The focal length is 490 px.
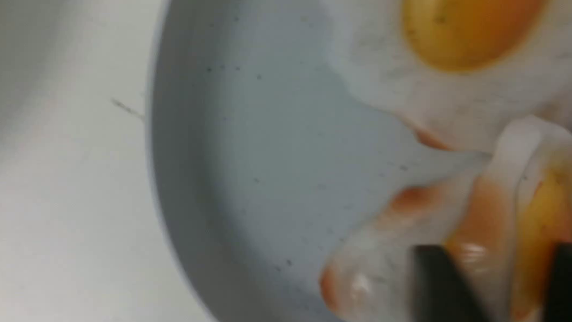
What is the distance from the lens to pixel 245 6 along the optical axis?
110mm

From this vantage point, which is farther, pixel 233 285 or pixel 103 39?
pixel 233 285

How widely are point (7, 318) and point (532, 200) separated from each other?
14.0cm

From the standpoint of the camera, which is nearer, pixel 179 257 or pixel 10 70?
pixel 10 70

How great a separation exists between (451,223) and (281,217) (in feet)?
0.150

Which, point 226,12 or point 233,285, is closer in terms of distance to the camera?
point 226,12

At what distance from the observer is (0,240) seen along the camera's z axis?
0.129 meters

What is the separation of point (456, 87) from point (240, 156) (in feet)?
0.187

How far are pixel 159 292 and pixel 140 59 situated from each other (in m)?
0.067

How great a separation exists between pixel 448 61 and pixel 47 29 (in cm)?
9.2

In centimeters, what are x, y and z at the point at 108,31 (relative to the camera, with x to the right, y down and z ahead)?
(-4.0, -2.9, 11.3)

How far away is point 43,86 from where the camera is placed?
0.378 feet

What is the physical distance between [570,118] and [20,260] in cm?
15.3

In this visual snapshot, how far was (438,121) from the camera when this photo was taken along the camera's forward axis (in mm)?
124

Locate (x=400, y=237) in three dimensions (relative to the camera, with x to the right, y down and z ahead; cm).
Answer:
(3.1, 2.1, 13.3)

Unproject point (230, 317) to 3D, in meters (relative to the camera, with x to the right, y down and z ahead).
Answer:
(-0.017, 0.047, 0.149)

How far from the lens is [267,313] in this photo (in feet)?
0.481

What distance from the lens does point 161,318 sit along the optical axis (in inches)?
5.79

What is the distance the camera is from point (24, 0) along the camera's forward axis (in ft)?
0.352

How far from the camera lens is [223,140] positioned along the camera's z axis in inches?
4.88

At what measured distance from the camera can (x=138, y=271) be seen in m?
0.139
